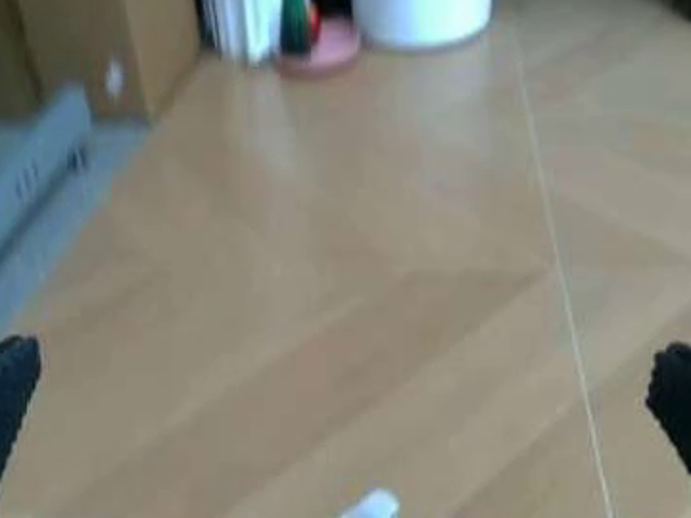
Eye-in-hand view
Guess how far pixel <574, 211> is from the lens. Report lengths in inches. 38.9 in
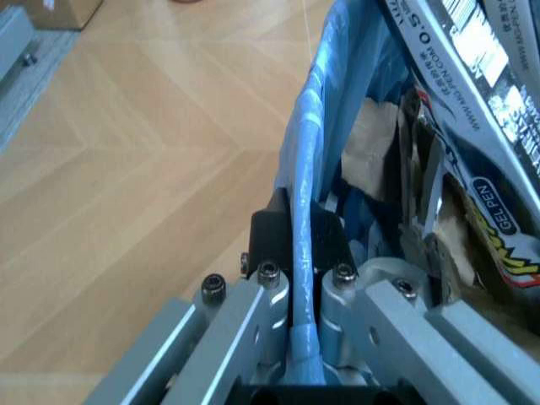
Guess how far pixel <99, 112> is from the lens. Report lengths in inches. 29.6 in
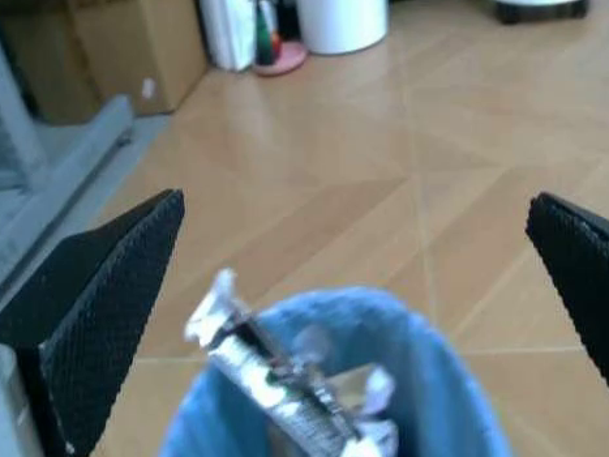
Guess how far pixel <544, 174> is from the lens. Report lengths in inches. 34.0 in
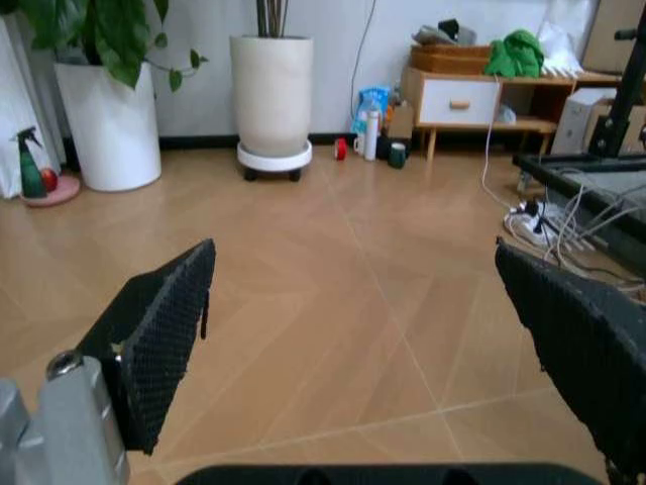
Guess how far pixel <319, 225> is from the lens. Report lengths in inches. 53.7 in
